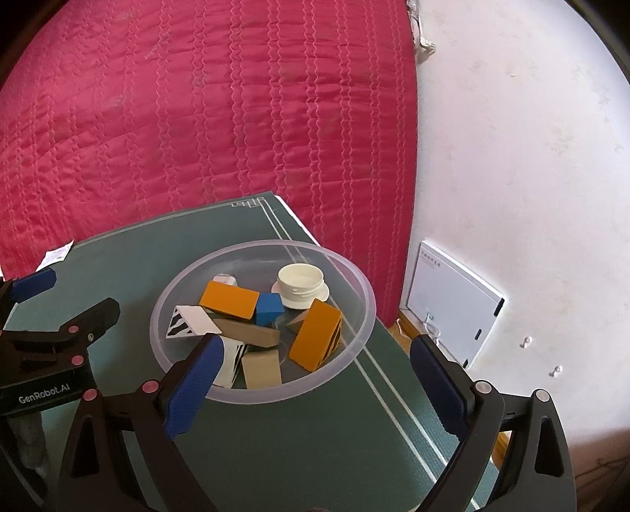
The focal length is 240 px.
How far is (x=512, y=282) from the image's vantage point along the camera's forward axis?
1.678 ft

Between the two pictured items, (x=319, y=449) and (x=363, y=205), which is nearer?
(x=319, y=449)

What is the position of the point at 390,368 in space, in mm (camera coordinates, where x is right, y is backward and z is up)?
(66, -196, -91)

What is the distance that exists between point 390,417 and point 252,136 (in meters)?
0.64

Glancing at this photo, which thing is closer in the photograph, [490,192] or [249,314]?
[249,314]

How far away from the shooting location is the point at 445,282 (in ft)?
2.50

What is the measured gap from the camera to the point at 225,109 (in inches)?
19.16

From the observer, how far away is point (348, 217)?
75.1cm

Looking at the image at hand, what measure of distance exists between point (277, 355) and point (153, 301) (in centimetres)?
20.7

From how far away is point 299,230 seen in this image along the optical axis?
430mm

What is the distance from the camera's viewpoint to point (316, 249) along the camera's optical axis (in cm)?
30.8

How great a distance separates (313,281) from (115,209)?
621 millimetres

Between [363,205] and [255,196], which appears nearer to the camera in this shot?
[255,196]

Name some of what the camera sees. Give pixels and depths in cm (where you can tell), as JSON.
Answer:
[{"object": "blocks", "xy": [232, 299], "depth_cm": 22.7}, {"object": "clear bowl", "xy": [360, 288]}]

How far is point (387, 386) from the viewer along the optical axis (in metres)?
0.18

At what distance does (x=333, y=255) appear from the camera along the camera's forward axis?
0.964ft

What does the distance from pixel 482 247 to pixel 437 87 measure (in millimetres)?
538

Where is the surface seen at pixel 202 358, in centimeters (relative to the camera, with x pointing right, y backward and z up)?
(-4.7, -8.7, -3.8)
